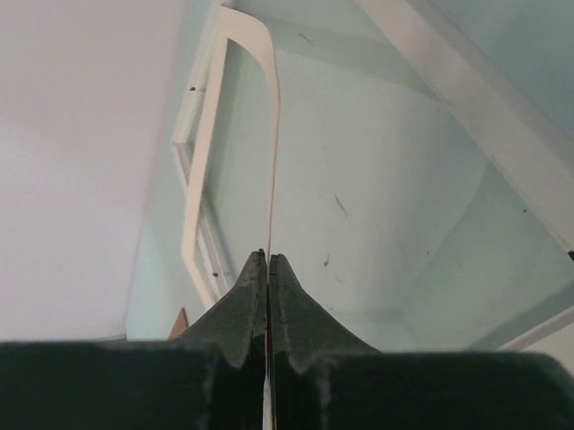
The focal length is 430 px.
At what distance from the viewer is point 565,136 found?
0.18 meters

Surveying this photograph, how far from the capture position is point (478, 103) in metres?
0.19

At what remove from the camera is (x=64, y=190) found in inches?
27.95

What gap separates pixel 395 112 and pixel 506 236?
0.10m

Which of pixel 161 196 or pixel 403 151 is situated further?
pixel 161 196

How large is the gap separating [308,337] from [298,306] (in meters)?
0.02

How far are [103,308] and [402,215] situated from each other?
87.5cm

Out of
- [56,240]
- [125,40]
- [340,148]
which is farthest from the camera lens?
[56,240]

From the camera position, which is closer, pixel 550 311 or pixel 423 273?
pixel 550 311

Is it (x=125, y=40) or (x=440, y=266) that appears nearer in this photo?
(x=440, y=266)

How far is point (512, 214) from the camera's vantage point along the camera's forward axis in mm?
202

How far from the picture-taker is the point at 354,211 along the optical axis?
11.67 inches

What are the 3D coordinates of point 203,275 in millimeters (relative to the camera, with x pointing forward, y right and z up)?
(539, -106, -77)

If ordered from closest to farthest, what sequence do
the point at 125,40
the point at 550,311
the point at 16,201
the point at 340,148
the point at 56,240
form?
the point at 550,311, the point at 340,148, the point at 125,40, the point at 16,201, the point at 56,240

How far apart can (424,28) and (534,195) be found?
10.3cm

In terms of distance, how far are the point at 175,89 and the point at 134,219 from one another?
29.4cm

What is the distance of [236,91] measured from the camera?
0.45m

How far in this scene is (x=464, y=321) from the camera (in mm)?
226

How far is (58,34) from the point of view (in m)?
0.55

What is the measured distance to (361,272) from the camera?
0.29 meters

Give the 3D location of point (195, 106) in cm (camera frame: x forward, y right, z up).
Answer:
(53.5, -11.5, 13.7)

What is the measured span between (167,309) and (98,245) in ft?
0.78

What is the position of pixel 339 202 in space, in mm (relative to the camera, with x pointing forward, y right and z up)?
(310, 38, 9)
